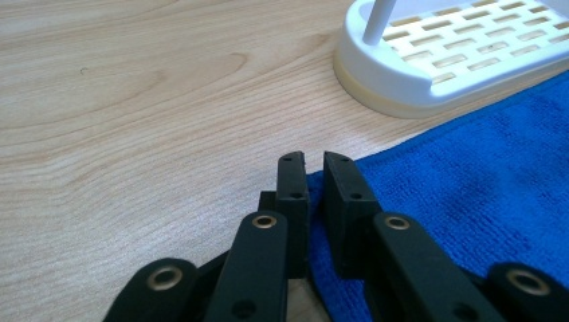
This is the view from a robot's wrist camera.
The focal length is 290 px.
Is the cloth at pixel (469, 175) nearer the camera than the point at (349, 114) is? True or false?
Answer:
True.
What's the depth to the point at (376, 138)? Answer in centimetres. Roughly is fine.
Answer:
13
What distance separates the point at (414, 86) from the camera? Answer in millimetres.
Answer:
124
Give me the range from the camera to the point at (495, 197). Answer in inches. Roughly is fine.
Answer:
4
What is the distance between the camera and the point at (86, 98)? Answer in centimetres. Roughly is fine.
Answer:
13
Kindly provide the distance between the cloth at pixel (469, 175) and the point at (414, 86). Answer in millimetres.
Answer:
43
